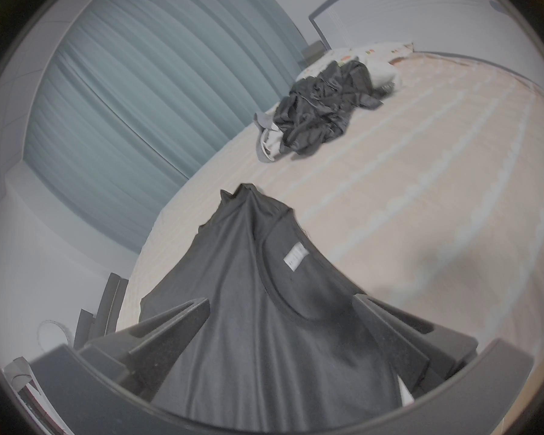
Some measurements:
> The point at (149, 201) is further than the point at (171, 157) by how much (cm)? Use a full sentence.
The depth offset of the point at (149, 201) relative to the point at (171, 157) is 21.5 cm.
> Estimate the camera's range to the point at (357, 108). Give it in cm. Use a full sentence.
The camera sees the point at (357, 108) at a depth of 32.3 cm.
> how far apart the point at (149, 201) and the point at (295, 131)
Give it in cm. Use a full sentence.
The estimated distance from the point at (295, 131) to the point at (149, 201) is 193.9 cm.
